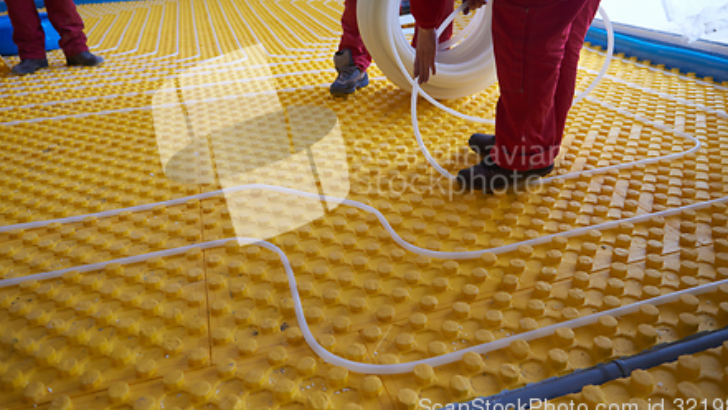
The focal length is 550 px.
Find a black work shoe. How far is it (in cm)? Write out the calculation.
Position in the image: (497, 176)
Endpoints: (456, 179), (552, 171)
Apparent span = √((552 - 456)² + (179 - 171)²) = 96 px
Actual span ≈ 29.4 cm
Distance from the camera = focal length · actual span / apparent span = 550 · 29.4 / 96 = 168.4 cm
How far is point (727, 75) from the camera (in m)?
2.408
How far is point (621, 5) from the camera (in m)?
3.251
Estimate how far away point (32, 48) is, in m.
3.136
